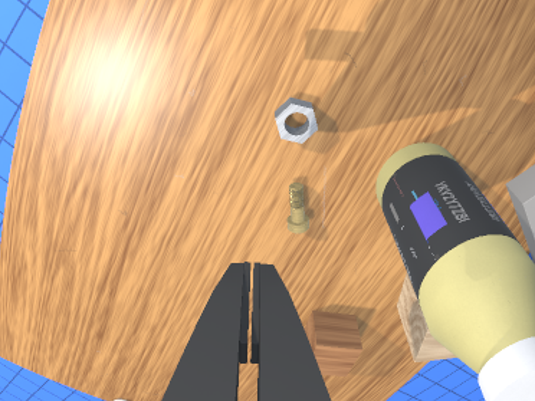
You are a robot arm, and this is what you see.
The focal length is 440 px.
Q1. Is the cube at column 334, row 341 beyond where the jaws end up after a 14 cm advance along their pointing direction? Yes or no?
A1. No

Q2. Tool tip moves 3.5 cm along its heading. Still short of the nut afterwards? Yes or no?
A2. Yes

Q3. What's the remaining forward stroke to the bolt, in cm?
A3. About 7.9 cm.

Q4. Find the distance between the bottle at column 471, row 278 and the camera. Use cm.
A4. Depth: 14.2 cm.

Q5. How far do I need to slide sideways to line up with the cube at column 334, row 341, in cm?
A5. 5.1 cm right to line up with the cube at column 334, row 341.

